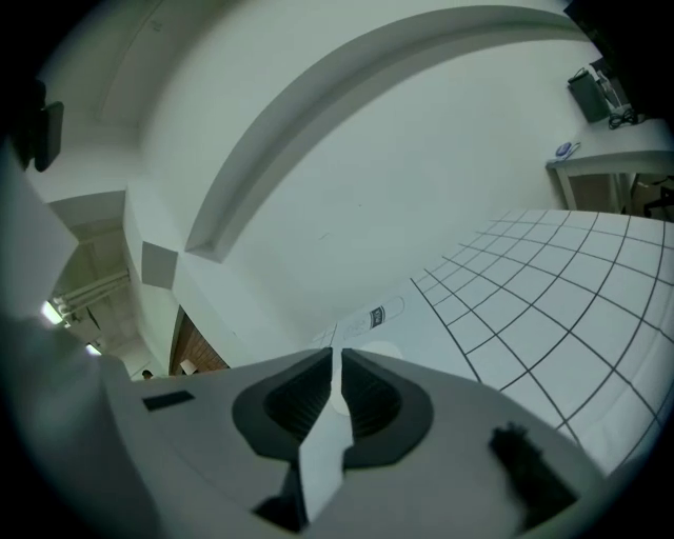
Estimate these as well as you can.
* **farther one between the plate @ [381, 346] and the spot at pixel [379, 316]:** the spot at pixel [379, 316]
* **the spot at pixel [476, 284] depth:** 23.1 centimetres
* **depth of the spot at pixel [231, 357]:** 67.3 centimetres
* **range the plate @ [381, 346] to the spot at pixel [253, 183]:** 68.1 centimetres
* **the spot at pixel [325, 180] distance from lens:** 47.6 centimetres
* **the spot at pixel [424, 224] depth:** 44.1 centimetres
